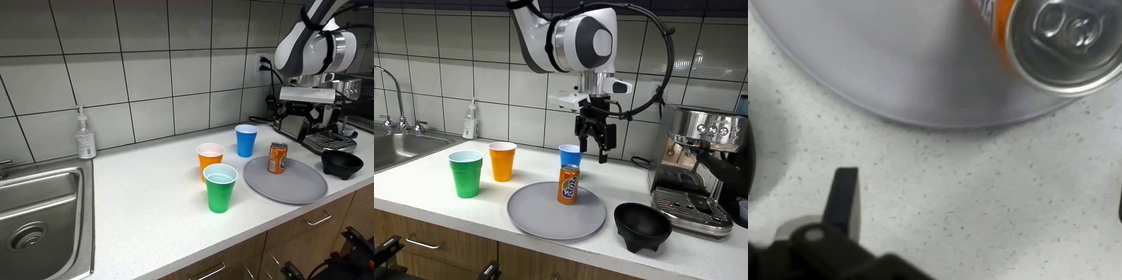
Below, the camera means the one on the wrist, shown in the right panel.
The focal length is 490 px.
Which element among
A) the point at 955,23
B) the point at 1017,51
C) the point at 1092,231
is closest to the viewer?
the point at 1017,51

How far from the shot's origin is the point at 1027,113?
0.988 feet

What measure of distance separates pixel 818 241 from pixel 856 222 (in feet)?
0.089

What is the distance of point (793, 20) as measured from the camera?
271 mm

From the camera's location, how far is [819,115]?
0.305 meters

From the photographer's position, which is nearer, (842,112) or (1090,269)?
(842,112)

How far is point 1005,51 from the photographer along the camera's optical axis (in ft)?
0.611

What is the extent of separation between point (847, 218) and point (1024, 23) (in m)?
0.100

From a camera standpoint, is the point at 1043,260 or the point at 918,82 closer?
the point at 918,82

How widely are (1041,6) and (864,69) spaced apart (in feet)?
0.438

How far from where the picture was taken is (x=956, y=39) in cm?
28.6

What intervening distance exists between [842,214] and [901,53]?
6.86 inches

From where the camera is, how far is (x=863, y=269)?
0.096 metres

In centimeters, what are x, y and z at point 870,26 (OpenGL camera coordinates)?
(-3.7, 6.5, -27.9)

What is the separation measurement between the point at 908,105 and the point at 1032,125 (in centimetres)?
8.1

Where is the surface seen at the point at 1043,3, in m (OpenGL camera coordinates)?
(0.039, 0.049, -0.180)

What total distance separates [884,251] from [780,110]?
128 mm

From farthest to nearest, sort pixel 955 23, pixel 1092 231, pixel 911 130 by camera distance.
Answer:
pixel 1092 231 > pixel 911 130 > pixel 955 23

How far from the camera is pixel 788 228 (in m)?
0.339

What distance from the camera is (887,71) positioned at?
289 mm

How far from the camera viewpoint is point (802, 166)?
12.59 inches

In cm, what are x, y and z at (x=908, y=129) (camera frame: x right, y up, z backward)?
(-1.7, 0.7, -31.3)

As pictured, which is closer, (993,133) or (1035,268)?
(993,133)
